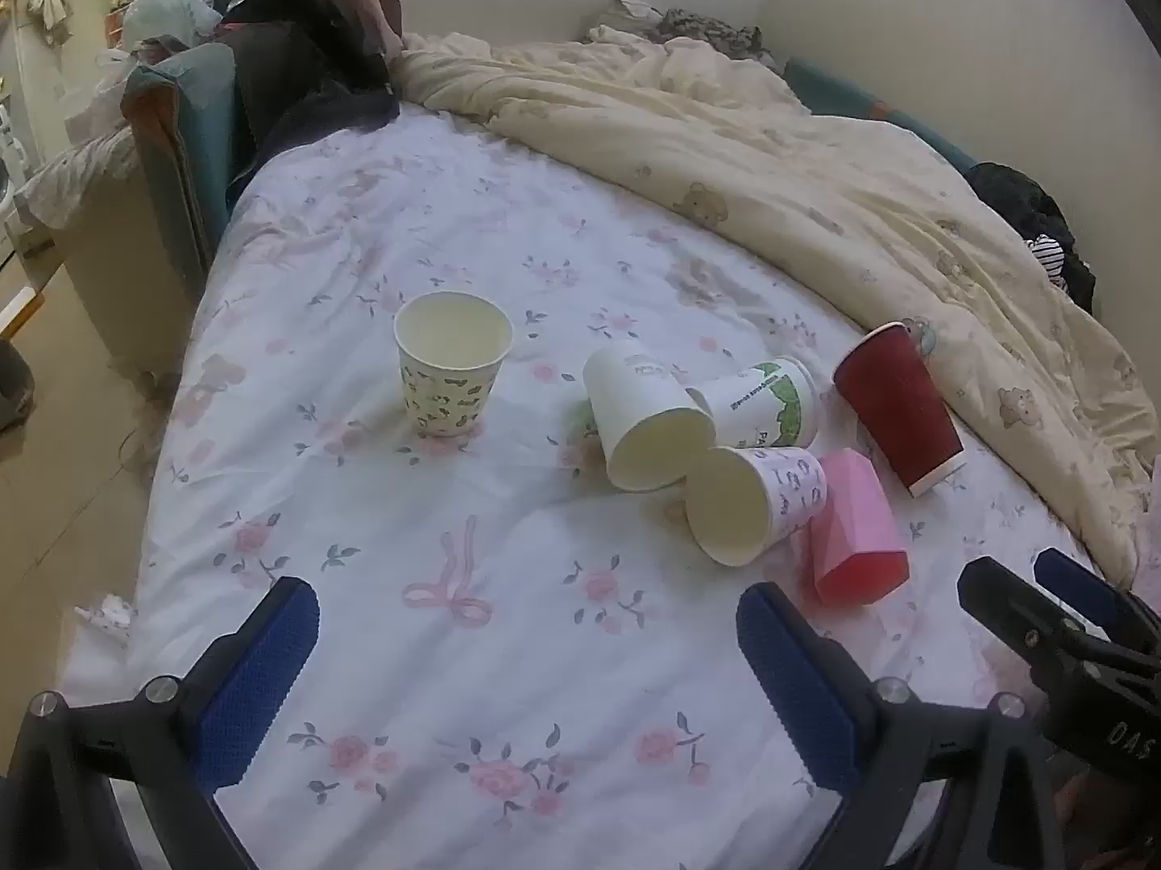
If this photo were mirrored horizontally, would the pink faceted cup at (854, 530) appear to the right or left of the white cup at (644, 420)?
left
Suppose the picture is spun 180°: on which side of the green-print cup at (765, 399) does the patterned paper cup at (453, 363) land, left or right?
right
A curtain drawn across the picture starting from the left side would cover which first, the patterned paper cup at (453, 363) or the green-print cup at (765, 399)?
the patterned paper cup
